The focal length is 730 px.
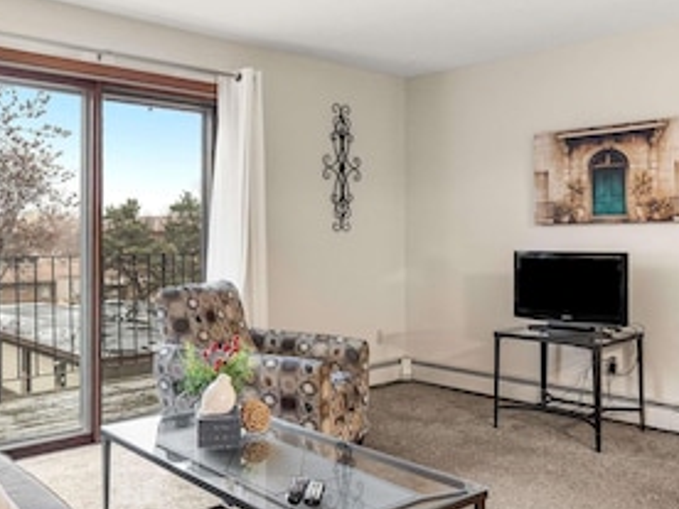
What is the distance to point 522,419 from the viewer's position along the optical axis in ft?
15.6

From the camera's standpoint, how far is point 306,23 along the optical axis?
172 inches

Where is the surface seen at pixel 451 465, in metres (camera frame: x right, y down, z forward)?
(0.56, 1.09, 3.78)

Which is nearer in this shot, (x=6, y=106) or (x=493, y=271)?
(x=6, y=106)

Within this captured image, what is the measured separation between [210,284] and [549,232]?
2.34 metres

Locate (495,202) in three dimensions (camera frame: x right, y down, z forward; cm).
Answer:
(108, -35, 541)

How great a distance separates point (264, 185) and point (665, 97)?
2.45m

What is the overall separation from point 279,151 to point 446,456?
91.8 inches

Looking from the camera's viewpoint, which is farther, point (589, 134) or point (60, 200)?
point (589, 134)

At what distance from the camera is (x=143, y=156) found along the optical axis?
4365 millimetres

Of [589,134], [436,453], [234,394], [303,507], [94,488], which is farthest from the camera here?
[589,134]

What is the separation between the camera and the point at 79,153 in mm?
4035

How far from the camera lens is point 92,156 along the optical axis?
13.2 ft

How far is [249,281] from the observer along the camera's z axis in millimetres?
4625

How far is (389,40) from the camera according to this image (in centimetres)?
481

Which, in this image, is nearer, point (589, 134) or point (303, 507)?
point (303, 507)

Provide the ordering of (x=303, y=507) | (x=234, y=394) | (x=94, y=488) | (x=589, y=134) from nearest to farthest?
1. (x=303, y=507)
2. (x=234, y=394)
3. (x=94, y=488)
4. (x=589, y=134)

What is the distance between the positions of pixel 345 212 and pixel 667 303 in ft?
7.22

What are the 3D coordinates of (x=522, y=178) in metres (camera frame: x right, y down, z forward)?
(1.23, -0.51, 5.27)

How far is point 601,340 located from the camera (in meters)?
4.26

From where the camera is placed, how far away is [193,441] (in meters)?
2.59

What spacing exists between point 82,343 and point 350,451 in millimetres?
2147

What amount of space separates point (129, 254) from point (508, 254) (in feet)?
8.70
